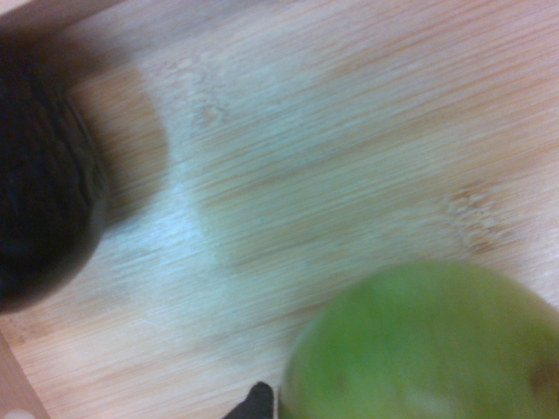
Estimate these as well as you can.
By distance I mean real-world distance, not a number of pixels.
> Between the point at [188, 370] and the point at [445, 102], what's the distance?
Somewhere around 98 mm.
> Find the depth of the point at [180, 371].
148 mm or so.
> Does the point at [445, 102] fall at a range of less than 300 mm from the camera? Write 1 for yes and 0 for no.
1
> How much distance separates the camera from the point at [377, 195]?
It's 132 mm away.
> camera to the point at [362, 203] distance pls
Somewhere near 133 mm.
> Check if the point at [396, 63] is closer to camera than the point at [188, 370]. Write 1 for yes and 0 for no.
1
> What depth would a depth sensor at the camera report for the point at [403, 78]?
124 mm, roughly.
